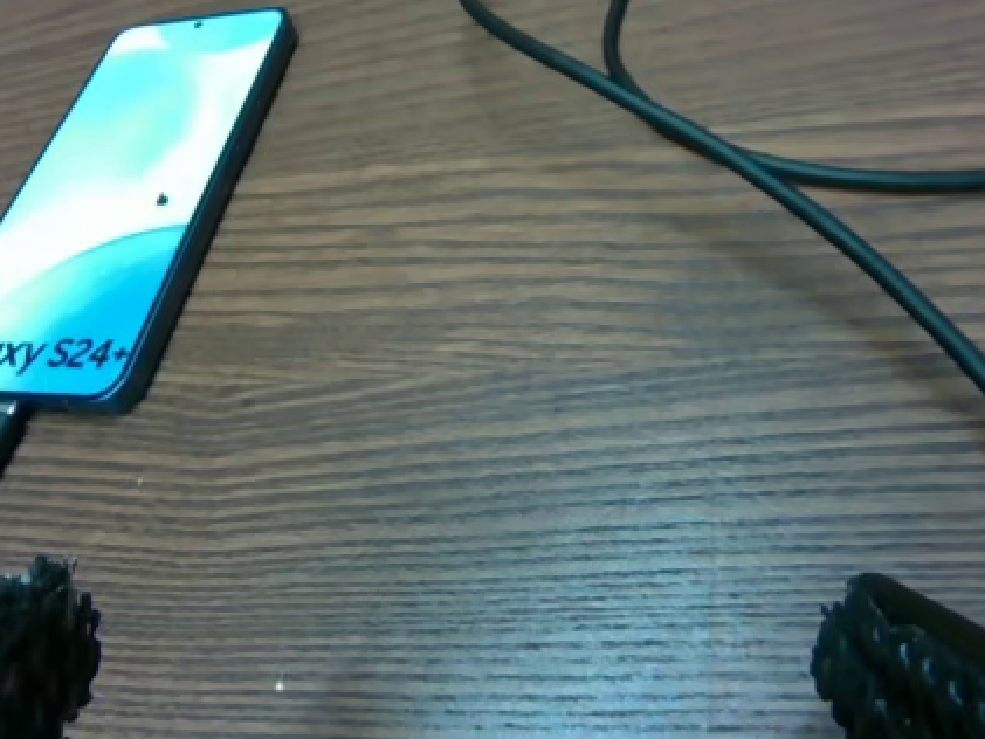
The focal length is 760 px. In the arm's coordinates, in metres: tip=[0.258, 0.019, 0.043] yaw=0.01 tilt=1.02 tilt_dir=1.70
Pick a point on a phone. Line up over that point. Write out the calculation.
Phone: pixel (50, 333)
Spot straight below the gripper: (529, 679)
Error right in the picture ≈ -0.128 m
Error up in the picture ≈ 0.088 m
Picture right, in the arm's axes = (cos(yaw), sin(yaw)) = (cos(0.01), sin(0.01)) = (1.000, 0.010)
Picture up, in the arm's axes = (-sin(yaw), cos(yaw)) = (-0.010, 1.000)
Move = error right × picture right + error up × picture up = -0.128 × (1.000, 0.010) + 0.088 × (-0.010, 1.000) = (-0.129, 0.087) m
Target = tip + move = (0.258, 0.019) + (-0.129, 0.087) = (0.129, 0.106) m
Distance to move = √((-0.129)² + 0.087²) = 0.156 m
Already lined up (within 0.02 m)? 0.156 ≥ 0.02, so no
